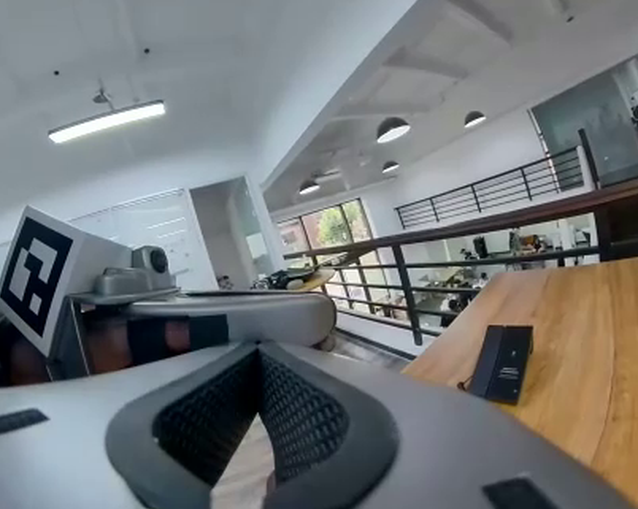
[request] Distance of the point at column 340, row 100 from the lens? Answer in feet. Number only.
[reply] 5.6
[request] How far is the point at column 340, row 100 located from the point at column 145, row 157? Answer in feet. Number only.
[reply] 8.8
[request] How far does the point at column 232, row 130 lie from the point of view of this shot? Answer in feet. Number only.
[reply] 10.3
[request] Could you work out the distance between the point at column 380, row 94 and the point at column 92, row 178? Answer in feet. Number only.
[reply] 17.4
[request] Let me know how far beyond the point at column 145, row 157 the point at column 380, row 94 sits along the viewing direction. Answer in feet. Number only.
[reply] 5.9
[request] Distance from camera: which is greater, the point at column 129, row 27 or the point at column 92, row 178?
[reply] point at column 92, row 178
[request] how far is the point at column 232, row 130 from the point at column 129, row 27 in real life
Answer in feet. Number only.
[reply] 6.6
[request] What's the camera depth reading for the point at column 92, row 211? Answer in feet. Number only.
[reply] 7.2
